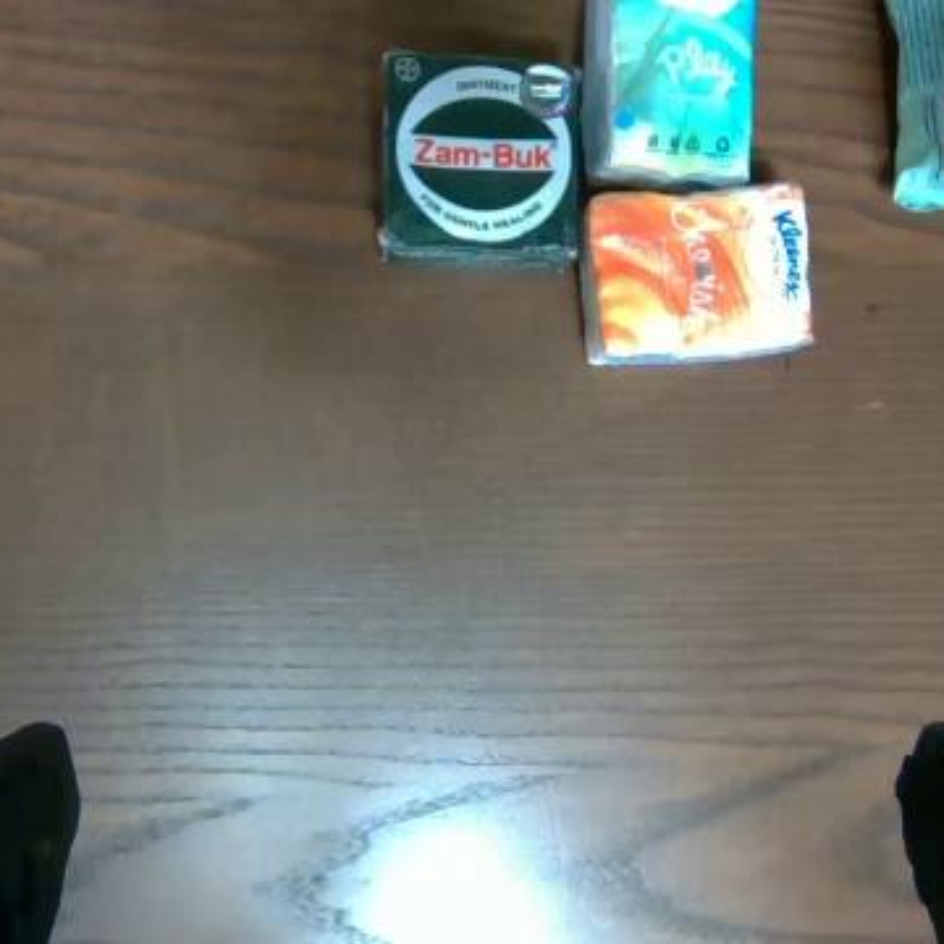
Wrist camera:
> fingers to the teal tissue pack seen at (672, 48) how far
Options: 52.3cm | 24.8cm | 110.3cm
24.8cm
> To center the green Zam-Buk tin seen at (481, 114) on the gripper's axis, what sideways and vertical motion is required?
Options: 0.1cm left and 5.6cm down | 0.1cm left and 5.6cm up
0.1cm left and 5.6cm up
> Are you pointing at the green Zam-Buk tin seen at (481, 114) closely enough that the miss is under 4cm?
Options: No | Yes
No
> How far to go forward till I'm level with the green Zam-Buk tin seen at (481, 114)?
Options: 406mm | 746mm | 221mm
221mm
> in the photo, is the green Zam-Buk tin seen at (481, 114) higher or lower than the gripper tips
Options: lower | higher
higher
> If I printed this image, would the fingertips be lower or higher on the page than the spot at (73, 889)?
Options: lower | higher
higher
